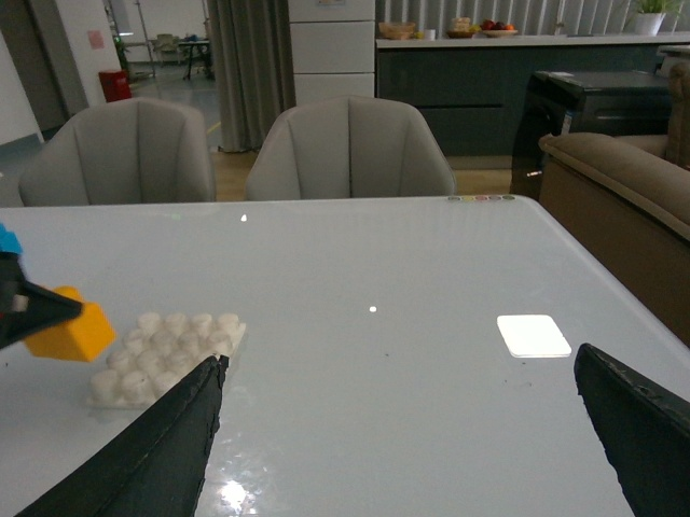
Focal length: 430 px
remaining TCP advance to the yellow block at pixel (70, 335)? The yellow block at pixel (70, 335): 0.188 meters.
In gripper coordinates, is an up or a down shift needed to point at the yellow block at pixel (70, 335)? To aim directly at the yellow block at pixel (70, 335), the end effector must shift, in its own frame, down.
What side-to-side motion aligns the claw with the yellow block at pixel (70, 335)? 0.227 meters left to line up with the yellow block at pixel (70, 335).
